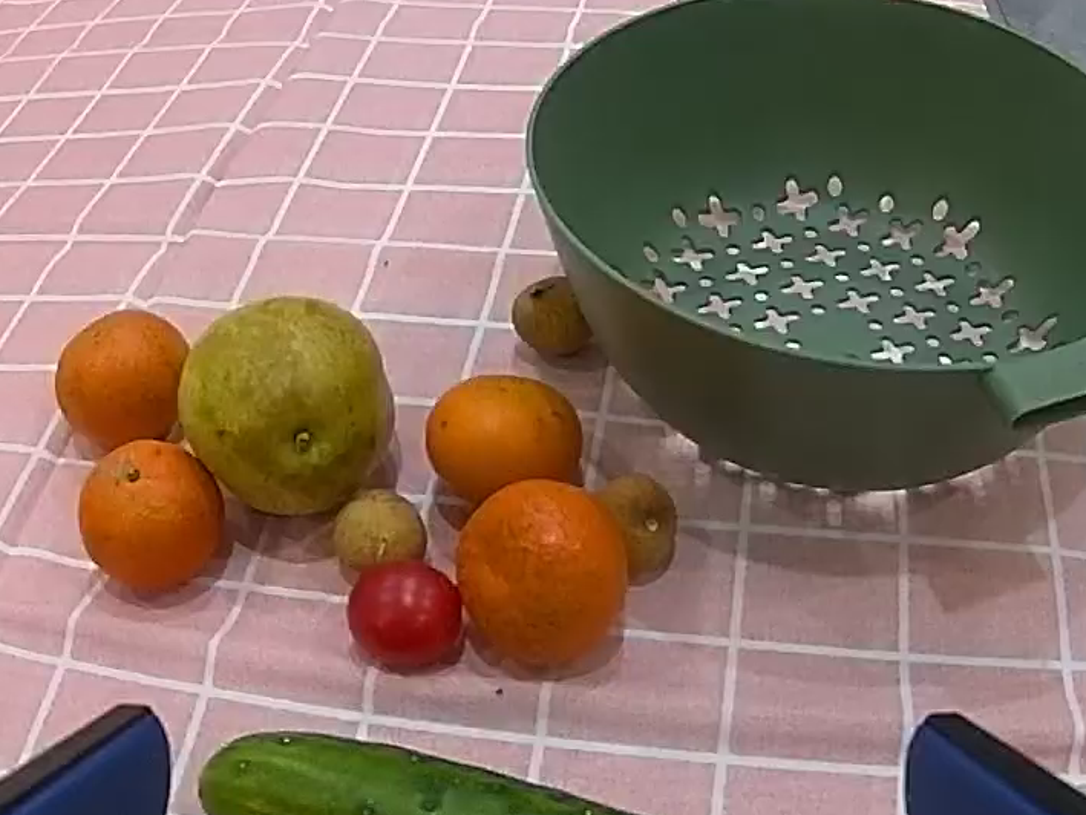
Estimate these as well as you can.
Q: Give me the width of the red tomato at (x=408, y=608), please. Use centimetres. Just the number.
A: 3
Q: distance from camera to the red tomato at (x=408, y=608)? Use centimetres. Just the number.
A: 30
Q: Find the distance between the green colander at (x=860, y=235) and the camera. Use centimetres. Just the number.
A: 41
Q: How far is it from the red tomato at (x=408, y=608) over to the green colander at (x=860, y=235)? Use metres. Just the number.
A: 0.23
